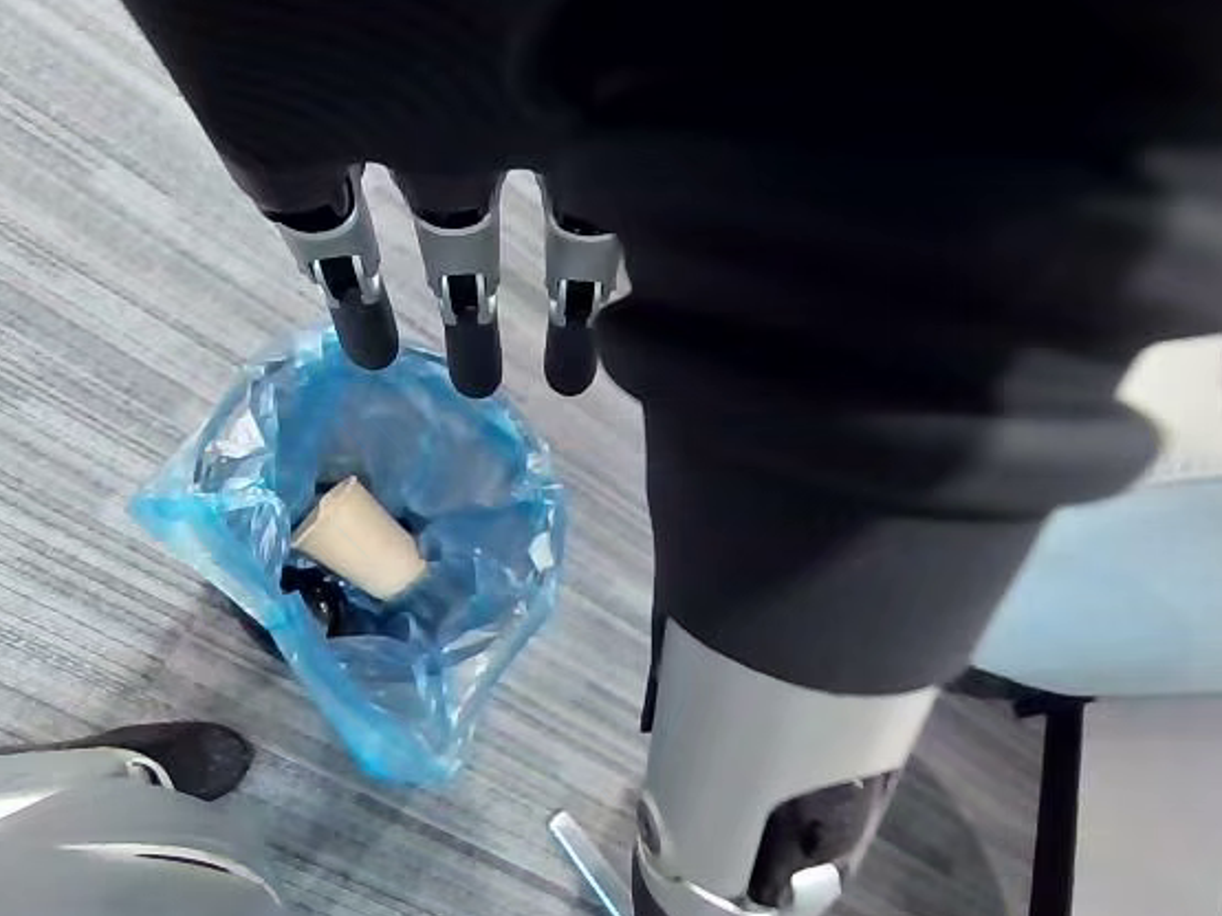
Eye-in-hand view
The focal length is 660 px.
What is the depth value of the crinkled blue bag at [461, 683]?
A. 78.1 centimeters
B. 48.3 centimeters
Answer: B.
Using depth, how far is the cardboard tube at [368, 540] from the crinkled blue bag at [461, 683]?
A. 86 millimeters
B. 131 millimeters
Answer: B.
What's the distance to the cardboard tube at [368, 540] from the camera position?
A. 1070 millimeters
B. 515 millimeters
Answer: B.
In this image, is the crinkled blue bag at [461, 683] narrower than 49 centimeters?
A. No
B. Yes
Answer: B.
